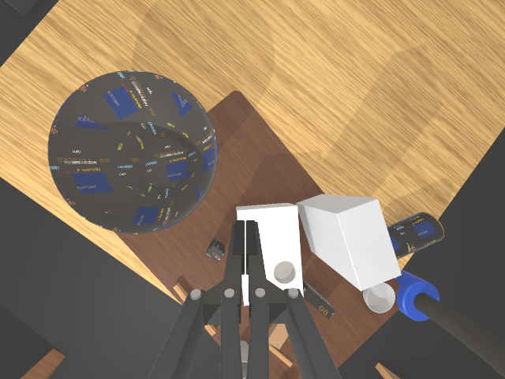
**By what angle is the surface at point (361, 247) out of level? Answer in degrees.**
0

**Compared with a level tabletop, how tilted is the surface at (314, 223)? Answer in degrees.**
90

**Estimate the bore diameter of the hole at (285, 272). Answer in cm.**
4.2

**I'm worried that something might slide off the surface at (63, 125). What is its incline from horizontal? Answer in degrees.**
79

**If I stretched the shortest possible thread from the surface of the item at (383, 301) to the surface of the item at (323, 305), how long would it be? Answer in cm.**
8.1

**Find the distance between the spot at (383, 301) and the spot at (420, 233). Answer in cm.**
18.0

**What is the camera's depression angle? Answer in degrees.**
84

